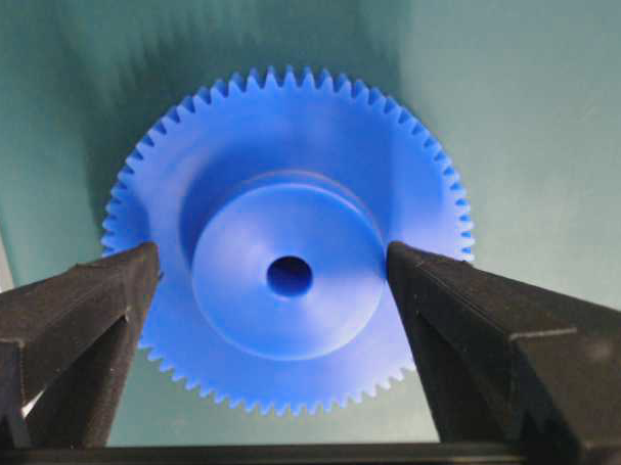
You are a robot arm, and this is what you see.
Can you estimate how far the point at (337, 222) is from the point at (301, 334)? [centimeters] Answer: About 3.3 cm.
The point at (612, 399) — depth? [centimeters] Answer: 8.5 cm or so.
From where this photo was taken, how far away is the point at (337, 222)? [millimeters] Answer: I'd estimate 163 mm.
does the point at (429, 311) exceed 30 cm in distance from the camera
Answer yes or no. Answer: no
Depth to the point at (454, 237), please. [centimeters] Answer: 17.2 cm.
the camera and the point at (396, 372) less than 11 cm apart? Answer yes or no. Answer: no
